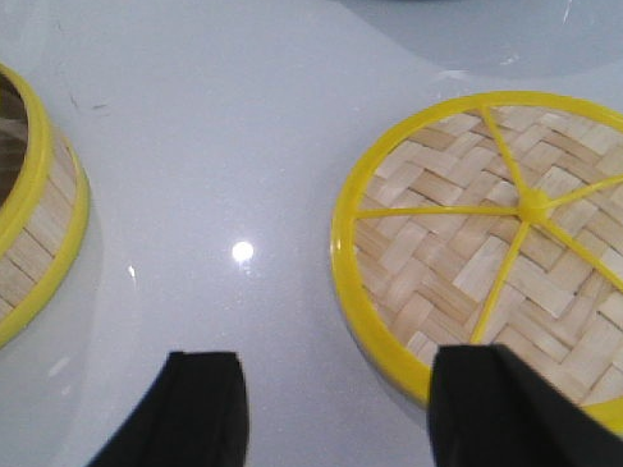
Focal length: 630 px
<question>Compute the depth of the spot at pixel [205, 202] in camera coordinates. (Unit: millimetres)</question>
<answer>416 millimetres</answer>
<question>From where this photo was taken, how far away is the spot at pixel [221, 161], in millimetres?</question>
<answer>433 millimetres</answer>
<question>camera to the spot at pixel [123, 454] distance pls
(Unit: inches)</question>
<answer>3.2 inches</answer>
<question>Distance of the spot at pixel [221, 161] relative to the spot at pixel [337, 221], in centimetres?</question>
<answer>10.5 centimetres</answer>
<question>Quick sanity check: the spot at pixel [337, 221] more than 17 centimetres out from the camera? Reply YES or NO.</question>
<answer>YES</answer>
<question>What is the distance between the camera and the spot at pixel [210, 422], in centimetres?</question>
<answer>8.7 centimetres</answer>
